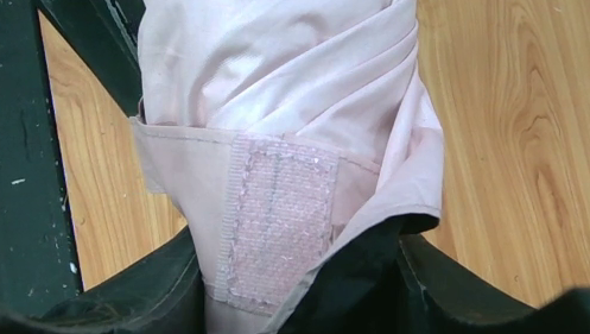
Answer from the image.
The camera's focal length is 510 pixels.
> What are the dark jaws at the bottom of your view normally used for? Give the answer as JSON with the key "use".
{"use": "gripping and holding objects"}
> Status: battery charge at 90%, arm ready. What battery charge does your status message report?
The status message reports a battery charge of 90%.
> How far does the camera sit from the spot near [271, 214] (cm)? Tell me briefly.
Roughly 9.1 cm from the viewpoint.
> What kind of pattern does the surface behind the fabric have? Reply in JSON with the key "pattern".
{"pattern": "wood grain"}
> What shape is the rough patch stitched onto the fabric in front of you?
The stitched patch is roughly rectangular.
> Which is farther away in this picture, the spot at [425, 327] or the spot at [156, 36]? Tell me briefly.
The spot at [156, 36], I'd say.
